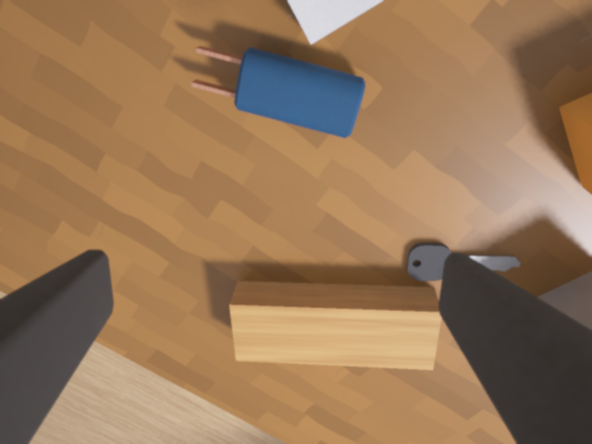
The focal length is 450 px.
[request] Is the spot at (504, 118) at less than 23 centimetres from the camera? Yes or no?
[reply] yes
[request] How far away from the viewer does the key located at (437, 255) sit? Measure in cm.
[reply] approx. 20.7 centimetres
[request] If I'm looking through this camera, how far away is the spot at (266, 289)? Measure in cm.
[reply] approx. 22.1 centimetres
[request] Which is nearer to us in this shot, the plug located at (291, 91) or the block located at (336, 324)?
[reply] the plug
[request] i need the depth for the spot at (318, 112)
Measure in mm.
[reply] approx. 167 millimetres
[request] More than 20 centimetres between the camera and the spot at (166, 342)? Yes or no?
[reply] yes
